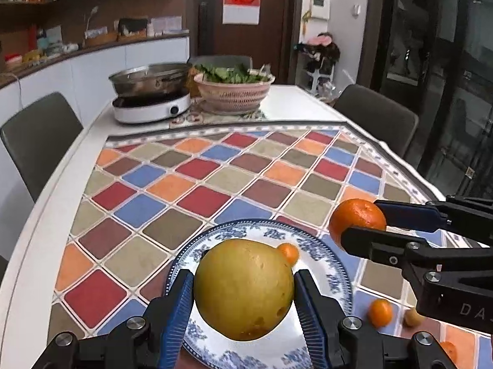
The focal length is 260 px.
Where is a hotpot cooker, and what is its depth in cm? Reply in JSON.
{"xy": [151, 99], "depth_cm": 64.1}
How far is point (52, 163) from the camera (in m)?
0.616
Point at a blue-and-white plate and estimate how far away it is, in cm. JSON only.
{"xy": [323, 260], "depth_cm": 31.1}
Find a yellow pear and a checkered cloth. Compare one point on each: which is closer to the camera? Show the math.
Yellow pear: pixel (243, 289), depth ≈ 9.7 cm
Checkered cloth: pixel (230, 178), depth ≈ 46.4 cm
Compare the depths: 9.7 < 46.4
Answer: yellow pear
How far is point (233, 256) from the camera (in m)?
0.105
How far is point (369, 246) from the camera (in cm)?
12.8
